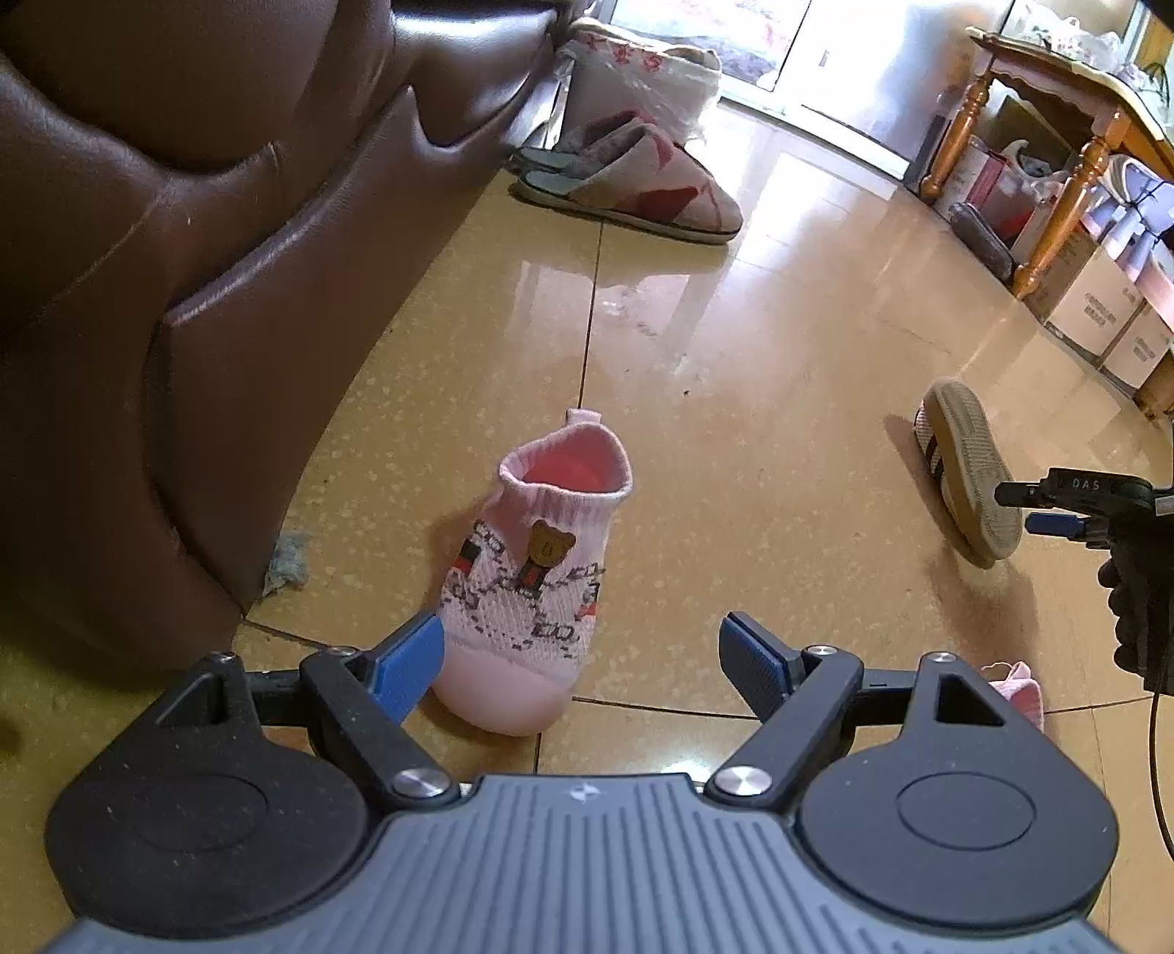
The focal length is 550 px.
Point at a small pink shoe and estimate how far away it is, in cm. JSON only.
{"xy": [519, 594], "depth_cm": 21.1}
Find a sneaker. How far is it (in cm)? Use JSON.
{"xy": [952, 428], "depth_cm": 38.2}
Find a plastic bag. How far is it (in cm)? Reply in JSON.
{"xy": [621, 71], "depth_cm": 53.8}
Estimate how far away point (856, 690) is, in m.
0.09
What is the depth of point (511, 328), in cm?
38.1
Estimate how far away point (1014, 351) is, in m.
0.78
